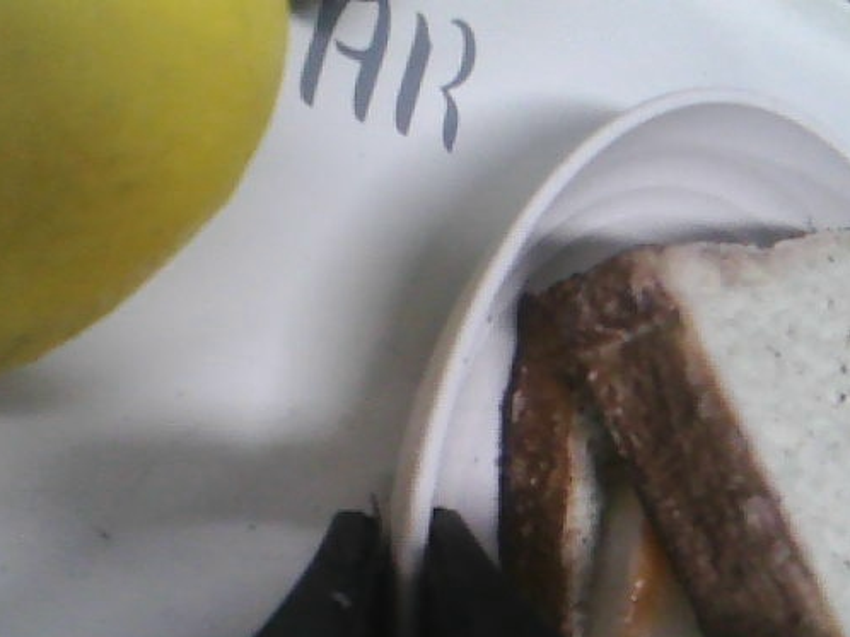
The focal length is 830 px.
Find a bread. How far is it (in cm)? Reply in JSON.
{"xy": [762, 379], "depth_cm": 14.6}
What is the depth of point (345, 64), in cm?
16.2
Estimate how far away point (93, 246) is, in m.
0.075
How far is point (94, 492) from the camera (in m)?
0.121
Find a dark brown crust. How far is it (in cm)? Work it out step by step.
Location: (712, 508)
Edges: (679, 575), (788, 525)
Size in pixels = sqrt((788 - 679)^2 + (575 - 525)^2) = 120 px
True size ≈ 1.9 cm
Distance from the camera = focal length * true size / size in pixels = 830 * 1.9 / 120 = 13.1 cm
